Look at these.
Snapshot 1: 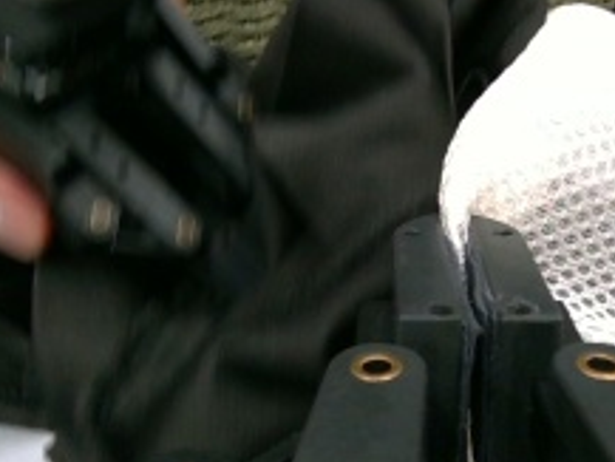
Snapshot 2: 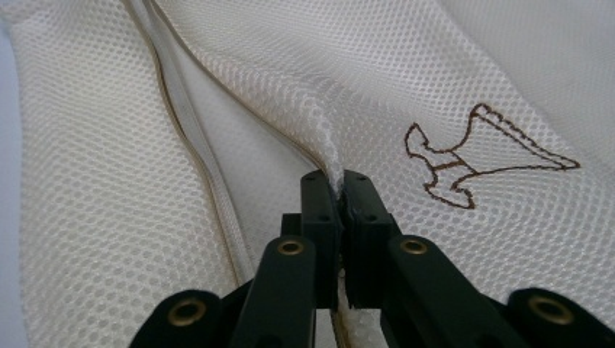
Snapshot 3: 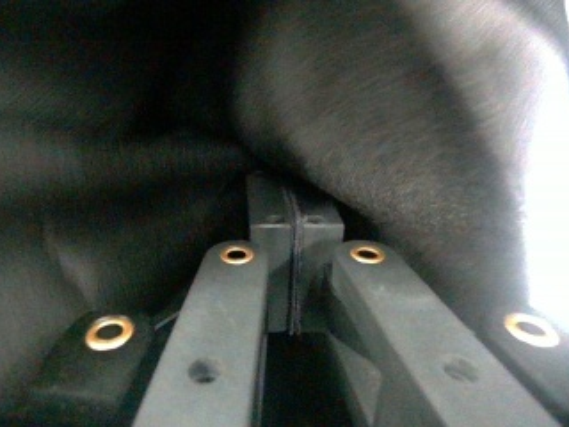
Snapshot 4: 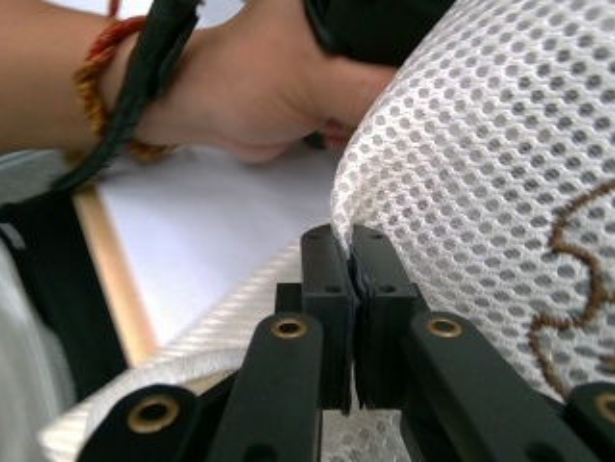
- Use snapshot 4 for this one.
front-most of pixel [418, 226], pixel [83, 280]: pixel [418, 226]
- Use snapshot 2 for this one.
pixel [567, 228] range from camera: 0.163 metres
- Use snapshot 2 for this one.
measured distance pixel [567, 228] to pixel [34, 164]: 0.260 metres
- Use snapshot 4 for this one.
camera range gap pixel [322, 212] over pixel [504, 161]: 0.139 metres
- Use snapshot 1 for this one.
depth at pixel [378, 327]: 0.086 metres
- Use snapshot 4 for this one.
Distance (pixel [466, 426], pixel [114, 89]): 0.205 metres
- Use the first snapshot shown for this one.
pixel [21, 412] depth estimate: 0.246 metres
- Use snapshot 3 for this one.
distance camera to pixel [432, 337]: 0.065 metres
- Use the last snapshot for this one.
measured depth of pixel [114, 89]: 0.197 metres
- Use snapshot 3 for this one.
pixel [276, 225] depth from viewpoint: 0.096 metres
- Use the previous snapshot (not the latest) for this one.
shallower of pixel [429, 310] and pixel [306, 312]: pixel [429, 310]
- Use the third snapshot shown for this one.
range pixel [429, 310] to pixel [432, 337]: 0.008 metres
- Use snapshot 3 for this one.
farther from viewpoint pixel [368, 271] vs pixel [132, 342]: pixel [368, 271]
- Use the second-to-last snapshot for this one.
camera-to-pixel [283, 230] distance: 0.096 metres
